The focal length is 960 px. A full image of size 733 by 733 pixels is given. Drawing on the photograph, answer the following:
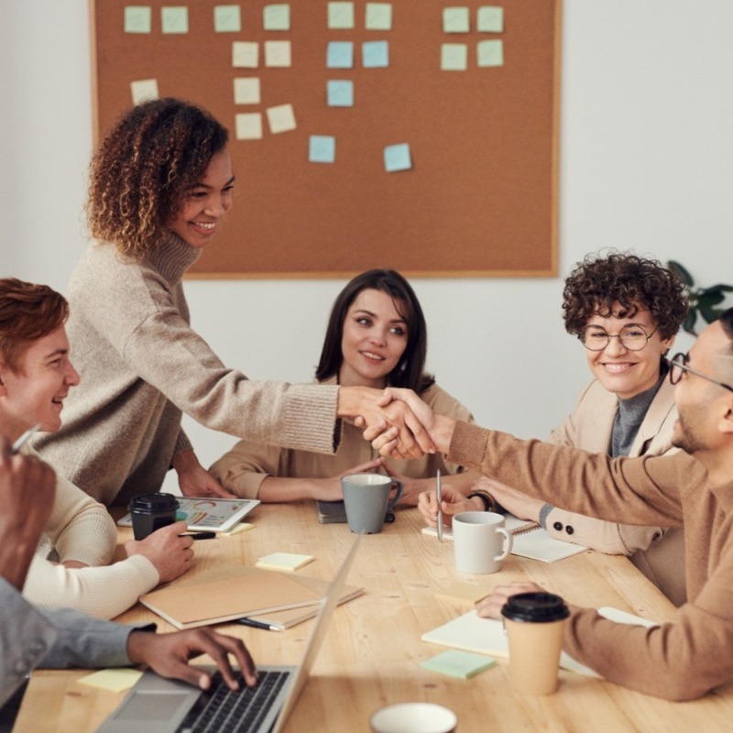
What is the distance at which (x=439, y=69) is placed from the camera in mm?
3322

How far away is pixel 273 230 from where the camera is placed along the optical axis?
3.37 meters

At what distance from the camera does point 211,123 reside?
2.10 m

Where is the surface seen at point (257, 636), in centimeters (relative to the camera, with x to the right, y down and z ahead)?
(-15, 38, 135)

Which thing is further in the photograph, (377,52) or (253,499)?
(377,52)

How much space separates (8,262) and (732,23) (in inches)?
105

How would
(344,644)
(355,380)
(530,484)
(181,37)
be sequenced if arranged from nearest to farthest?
(344,644)
(530,484)
(355,380)
(181,37)

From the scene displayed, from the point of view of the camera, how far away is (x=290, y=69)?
3311 millimetres

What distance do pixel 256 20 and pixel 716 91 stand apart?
163 cm

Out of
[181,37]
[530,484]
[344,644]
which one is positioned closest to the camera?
[344,644]

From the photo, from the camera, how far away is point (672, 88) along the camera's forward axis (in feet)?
11.1

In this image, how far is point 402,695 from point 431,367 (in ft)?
7.70

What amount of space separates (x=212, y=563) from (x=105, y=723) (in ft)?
2.03

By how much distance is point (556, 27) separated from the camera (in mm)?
3312

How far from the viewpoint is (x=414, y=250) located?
3.38 meters

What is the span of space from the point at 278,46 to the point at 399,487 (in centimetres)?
193

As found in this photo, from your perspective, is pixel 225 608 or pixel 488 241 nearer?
pixel 225 608

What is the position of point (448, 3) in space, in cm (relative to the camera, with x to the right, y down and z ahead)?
(28, -125, 329)

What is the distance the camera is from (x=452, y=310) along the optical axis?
3.42m

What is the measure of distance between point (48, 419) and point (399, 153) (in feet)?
6.52

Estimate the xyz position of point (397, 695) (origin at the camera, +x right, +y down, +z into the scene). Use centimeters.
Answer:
(4, 40, 116)

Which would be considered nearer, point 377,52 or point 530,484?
point 530,484

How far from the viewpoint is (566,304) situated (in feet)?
7.95
